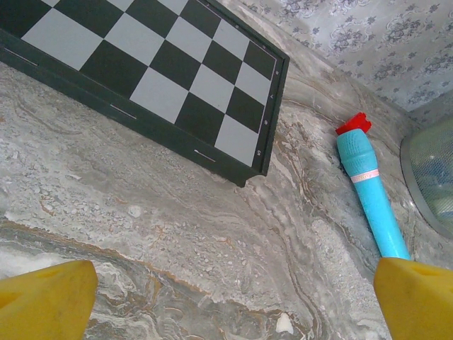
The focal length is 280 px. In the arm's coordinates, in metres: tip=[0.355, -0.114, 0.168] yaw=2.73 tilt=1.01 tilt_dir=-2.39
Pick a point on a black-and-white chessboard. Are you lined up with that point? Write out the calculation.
Black-and-white chessboard: pixel (182, 59)
Where the gripper would land if it went straight down: (127, 289)
Gap right in the picture ≈ 0.009 m
Gap up in the picture ≈ 0.197 m
Picture right, in the arm's axes = (cos(yaw), sin(yaw)) = (cos(2.73), sin(2.73)) = (-0.916, 0.400)
Picture up, in the arm's axes = (-sin(yaw), cos(yaw)) = (-0.400, -0.916)
Move = gap right · picture right + gap up · picture up = 0.009 · (-0.916, 0.400) + 0.197 · (-0.400, -0.916) = (-0.087, -0.177) m
New position = tip + move = (0.355, -0.114) + (-0.087, -0.177) = (0.268, -0.291) m
Length of the move = √((-0.087)² + (-0.177)²) = 0.197 m
Lined up (within 0.02 m)? 0.197 ≥ 0.02, so no
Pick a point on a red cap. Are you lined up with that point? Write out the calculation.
Red cap: pixel (359, 122)
Where the gripper would land if it went straight down: (127, 289)
Gap right in the picture ≈ 0.302 m
Gap up in the picture ≈ 0.244 m
Picture right, in the arm's axes = (cos(yaw), sin(yaw)) = (cos(2.73), sin(2.73)) = (-0.916, 0.400)
Picture up, in the arm's axes = (-sin(yaw), cos(yaw)) = (-0.400, -0.916)
Move = gap right · picture right + gap up · picture up = 0.302 · (-0.916, 0.400) + 0.244 · (-0.400, -0.916) = (-0.374, -0.103) m
New position = tip + move = (0.355, -0.114) + (-0.374, -0.103) = (-0.019, -0.217) m
Length of the move = √((-0.374)² + (-0.103)²) = 0.388 m
Lined up (within 0.02 m)? 0.388 ≥ 0.02, so no
